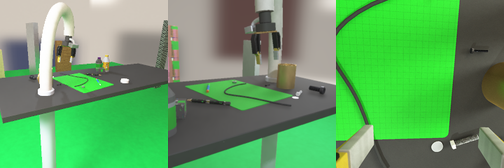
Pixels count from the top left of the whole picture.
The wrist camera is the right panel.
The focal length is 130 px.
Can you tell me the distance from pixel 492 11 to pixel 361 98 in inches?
10.71

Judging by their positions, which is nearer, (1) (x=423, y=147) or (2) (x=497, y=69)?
(2) (x=497, y=69)

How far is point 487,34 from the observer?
22.9cm

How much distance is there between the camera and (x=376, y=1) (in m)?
0.200

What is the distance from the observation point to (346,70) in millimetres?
223

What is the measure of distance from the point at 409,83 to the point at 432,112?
0.231ft

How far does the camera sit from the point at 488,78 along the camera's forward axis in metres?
0.229

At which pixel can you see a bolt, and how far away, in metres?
(463,141), 0.257 metres

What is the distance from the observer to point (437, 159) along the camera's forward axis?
275 millimetres

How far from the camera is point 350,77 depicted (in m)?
0.226

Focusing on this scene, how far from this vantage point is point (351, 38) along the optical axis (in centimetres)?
21.3

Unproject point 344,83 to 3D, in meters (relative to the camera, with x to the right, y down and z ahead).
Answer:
(-0.128, -0.001, 0.227)

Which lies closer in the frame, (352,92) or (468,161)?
(352,92)

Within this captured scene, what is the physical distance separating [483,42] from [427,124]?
0.183 metres

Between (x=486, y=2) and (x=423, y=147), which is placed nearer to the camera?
(x=486, y=2)

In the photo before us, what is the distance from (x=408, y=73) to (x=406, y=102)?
0.052 m

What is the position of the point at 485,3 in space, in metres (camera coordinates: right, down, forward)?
(0.111, -0.135, 0.218)

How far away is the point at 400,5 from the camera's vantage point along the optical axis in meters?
0.208

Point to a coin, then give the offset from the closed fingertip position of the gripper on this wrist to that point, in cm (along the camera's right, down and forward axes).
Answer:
[437, 146], offset (3.0, 8.0, 14.7)
